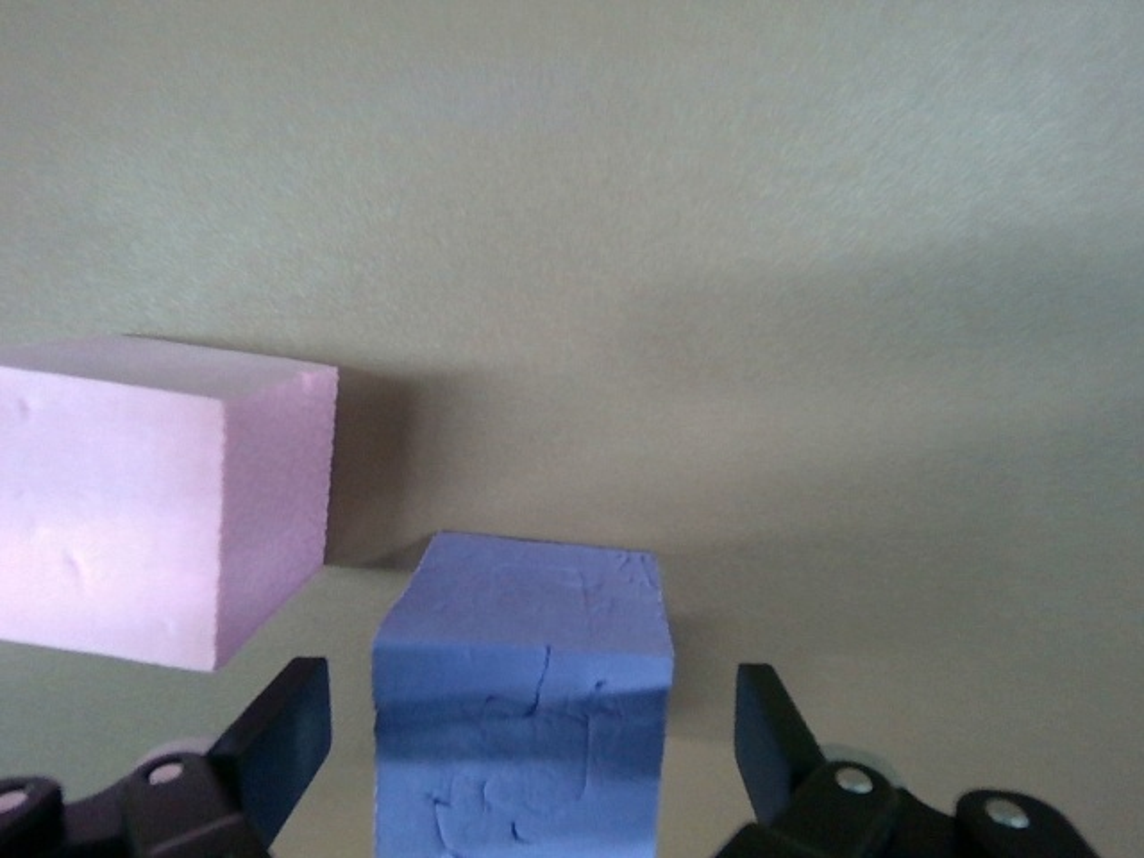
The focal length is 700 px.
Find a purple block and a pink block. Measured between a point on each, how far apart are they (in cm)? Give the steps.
Purple block: pixel (522, 653), depth ~ 13.6 cm
Pink block: pixel (165, 465), depth ~ 13.6 cm
Offset in the image plane ~ 8.0 cm
Depth offset = 13.6 - 13.6 = 0.0 cm
Straight-line distance = sqrt(offset in the image plane**2 + depth offset**2) = sqrt(8.0**2 + 0.0**2) = 8.0 cm
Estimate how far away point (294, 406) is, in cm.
16.4
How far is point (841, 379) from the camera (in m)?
0.184
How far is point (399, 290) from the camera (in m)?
0.185
